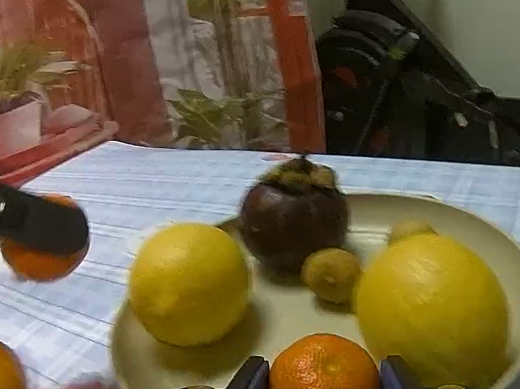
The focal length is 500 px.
From the camera's view, would pushing the small orange seen at (323, 381) on its left side make it slide toward the yellow fruit seen at (189, 284)?
no
If a flashlight at the small orange seen at (323, 381) were aimed straight at the yellow fruit seen at (189, 284), which way across the photo would its beam point, right or left?
left
Would it be incorrect to say the yellow fruit seen at (189, 284) sits farther from the lens than the small orange seen at (323, 381)?
no
Reading the photo as a north-up map, which of the small orange seen at (323, 381) or the yellow fruit seen at (189, 284) would you reach first when walking in from its southern edge?
the small orange
